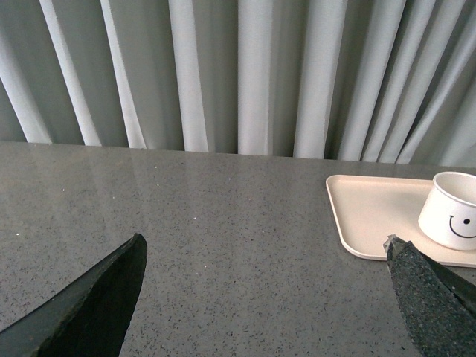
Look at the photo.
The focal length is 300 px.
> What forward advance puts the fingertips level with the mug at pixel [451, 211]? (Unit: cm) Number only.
24.4
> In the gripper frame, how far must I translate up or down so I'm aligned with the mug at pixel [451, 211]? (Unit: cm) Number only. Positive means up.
-16.1
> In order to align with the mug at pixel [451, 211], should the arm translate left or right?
right
